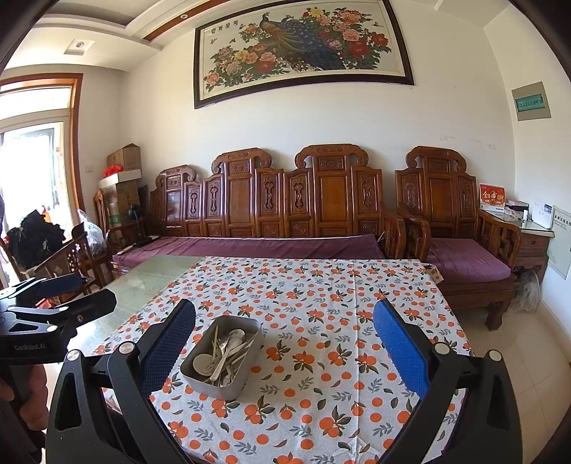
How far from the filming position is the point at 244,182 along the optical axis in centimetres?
163.8

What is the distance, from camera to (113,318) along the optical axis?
559 mm

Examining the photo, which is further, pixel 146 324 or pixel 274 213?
pixel 274 213

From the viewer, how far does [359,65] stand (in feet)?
3.802

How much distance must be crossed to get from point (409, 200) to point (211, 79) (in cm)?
187.5

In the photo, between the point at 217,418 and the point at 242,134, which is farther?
the point at 242,134

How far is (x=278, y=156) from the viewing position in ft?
5.160

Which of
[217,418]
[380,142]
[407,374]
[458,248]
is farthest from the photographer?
[380,142]

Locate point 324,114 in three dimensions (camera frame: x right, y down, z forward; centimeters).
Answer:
(29.2, -91.5, 138.7)

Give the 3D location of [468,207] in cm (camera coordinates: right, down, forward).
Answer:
(135.7, -24.5, 118.1)

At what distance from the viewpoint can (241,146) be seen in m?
1.618

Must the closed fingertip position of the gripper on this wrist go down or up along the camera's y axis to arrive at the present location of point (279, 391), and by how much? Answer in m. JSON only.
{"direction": "down", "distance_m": 0.255}

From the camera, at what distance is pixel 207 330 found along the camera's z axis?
0.466m

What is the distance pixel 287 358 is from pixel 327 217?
117.9cm

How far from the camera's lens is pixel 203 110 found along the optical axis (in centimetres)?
158.4

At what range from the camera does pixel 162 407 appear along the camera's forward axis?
29.4 centimetres

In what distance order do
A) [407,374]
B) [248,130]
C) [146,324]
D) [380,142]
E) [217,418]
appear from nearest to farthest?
[407,374]
[217,418]
[146,324]
[380,142]
[248,130]

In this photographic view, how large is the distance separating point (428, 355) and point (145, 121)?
263.0 centimetres

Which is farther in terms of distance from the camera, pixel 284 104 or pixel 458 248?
pixel 284 104

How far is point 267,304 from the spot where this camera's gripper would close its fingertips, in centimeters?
54.0

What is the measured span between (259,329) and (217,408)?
0.684 ft

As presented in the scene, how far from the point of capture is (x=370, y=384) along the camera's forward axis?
33.9 cm

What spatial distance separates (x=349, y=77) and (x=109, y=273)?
2.634 metres

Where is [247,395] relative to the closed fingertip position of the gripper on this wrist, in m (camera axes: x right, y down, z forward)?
(-0.073, 0.263, 0.217)

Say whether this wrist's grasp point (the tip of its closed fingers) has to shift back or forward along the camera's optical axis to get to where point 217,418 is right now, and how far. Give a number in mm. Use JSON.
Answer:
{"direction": "forward", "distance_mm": 160}

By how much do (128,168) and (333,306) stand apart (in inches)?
90.42

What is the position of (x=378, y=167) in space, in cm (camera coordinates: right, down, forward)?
(67.5, -52.1, 140.8)
